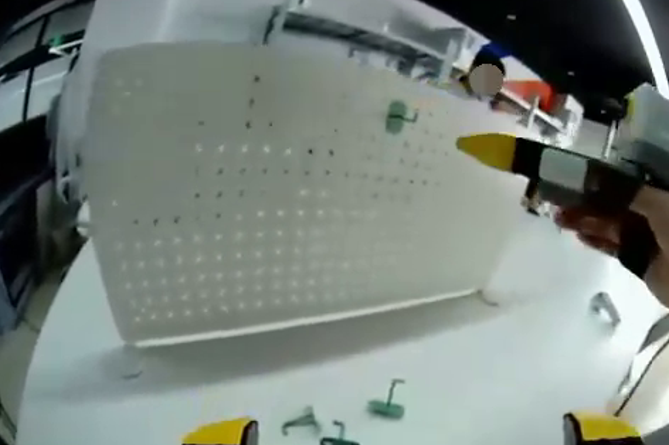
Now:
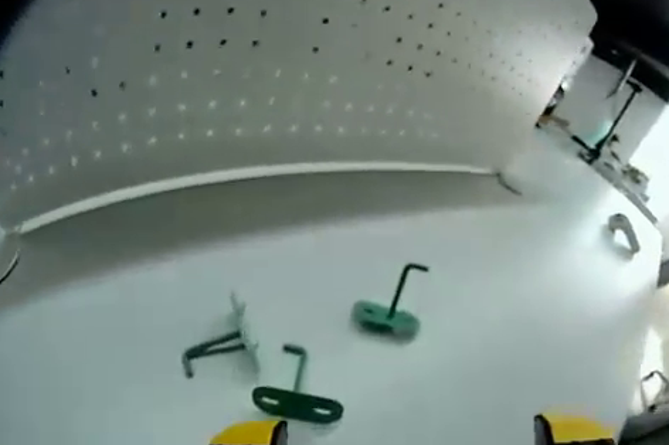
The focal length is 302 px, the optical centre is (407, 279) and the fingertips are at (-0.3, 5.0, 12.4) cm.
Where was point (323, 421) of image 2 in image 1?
out of view
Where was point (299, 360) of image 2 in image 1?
[340, 428]
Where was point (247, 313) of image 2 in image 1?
[313, 406]
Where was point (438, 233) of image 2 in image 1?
[426, 351]
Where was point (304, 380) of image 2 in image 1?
[343, 437]
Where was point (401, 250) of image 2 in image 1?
[398, 367]
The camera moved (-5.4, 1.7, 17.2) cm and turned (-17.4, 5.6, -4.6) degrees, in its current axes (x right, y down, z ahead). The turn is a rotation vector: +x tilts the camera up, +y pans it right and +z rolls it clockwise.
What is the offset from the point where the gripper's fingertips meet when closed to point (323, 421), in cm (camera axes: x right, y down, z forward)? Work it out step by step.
In image 1: out of view, so can't triangulate
Depth by eye ≈ 13.3 cm
Right of the camera ≈ -4.1 cm
Down from the camera ≈ 7.0 cm
From the fingertips = (right, down, depth) − fingertips = (-4.1, 7.0, 13.3) − (-0.3, 5.0, 12.4) = (-3.8, 2.0, 0.9) cm
Between the fingers? no
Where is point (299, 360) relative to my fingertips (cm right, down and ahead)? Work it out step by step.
In image 1: (340, 428)
Lens distortion: too large to triangulate
Depth by eye ≈ 15.6 cm
Right of the camera ≈ -6.0 cm
Down from the camera ≈ 4.5 cm
From the fingertips = (right, down, depth) − fingertips = (-6.0, 4.5, 15.6) − (-0.3, 5.0, 12.4) = (-5.7, -0.5, 3.2) cm
Between the fingers? no
